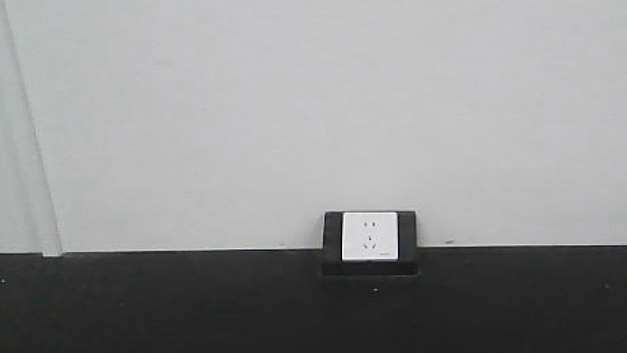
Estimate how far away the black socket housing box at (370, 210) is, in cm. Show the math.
Opposite edges: (325, 211), (415, 210)
Physical size: about 14.5 cm
Size in pixels = sqrt((415 - 325)^2 + (211 - 210)^2) = 90 px
Focal length: about 670 px
Depth = focal length * physical size / size in pixels = 670 * 14.5 / 90 = 107.9 cm
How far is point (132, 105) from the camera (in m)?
1.005
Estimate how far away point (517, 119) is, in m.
1.028
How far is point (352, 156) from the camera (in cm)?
104.8
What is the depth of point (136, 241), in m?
1.101
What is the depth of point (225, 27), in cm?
95.9
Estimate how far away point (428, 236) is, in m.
1.105
